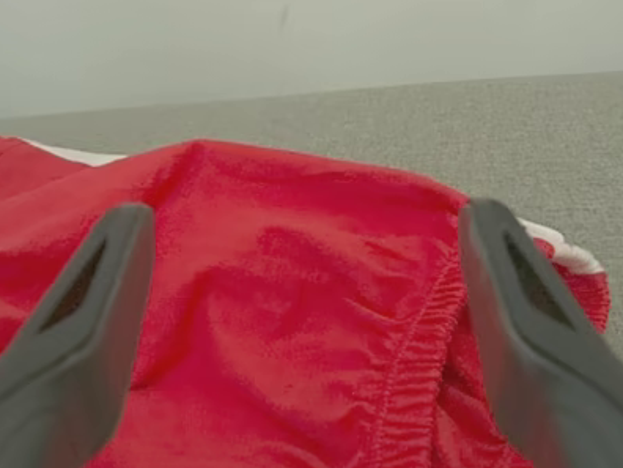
distance from camera to the shorts seen at (269, 334):
23.4 centimetres
the point at (40, 238) distance from viewpoint:
26.0 centimetres
the point at (603, 49) depth:
56.1 centimetres
the point at (283, 177)-to-point at (126, 11) depth gap:
33.8 centimetres
greater camera distance (the point at (609, 383), the point at (562, 167)):
The point at (562, 167)
the shorts seen at (269, 334) → the point at (603, 49) length:
43.3 centimetres
spatial distance the point at (40, 238) to the point at (126, 11):
39.4 centimetres
